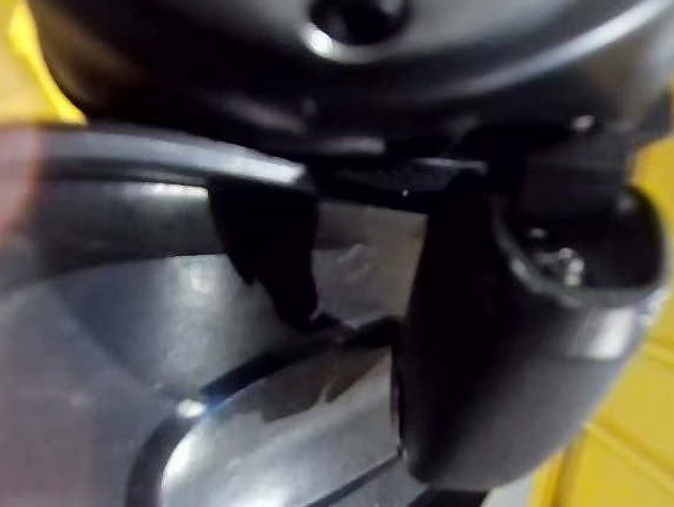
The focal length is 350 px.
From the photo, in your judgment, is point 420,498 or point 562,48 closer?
point 562,48

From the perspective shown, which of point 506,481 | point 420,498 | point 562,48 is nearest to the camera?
point 562,48

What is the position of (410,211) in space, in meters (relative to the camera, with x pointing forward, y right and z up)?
(0.072, 0.015, 0.008)

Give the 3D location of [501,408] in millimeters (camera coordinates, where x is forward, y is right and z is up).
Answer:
(55, 26, -25)

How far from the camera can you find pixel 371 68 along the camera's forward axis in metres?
0.046

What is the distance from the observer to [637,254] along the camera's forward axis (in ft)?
0.145

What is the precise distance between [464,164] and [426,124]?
0.44 inches

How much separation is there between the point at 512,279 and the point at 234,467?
0.074m

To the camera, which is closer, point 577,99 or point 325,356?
point 577,99

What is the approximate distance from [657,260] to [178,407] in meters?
0.080

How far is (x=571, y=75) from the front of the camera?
0.043 m

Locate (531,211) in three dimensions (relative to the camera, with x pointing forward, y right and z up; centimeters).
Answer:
(5.0, 2.8, 0.6)

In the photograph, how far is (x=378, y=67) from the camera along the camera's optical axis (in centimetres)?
4.6

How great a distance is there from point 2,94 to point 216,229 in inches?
6.50

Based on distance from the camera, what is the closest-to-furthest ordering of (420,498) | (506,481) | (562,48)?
(562,48) → (506,481) → (420,498)

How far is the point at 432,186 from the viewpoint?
0.061 meters

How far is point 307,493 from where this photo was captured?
9.5cm

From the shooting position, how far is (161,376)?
6.5 cm

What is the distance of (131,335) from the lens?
0.061 metres

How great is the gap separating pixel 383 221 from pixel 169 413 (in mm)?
56

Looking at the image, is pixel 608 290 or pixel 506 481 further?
pixel 506 481

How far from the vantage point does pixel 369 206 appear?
69mm

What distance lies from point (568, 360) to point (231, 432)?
0.067m
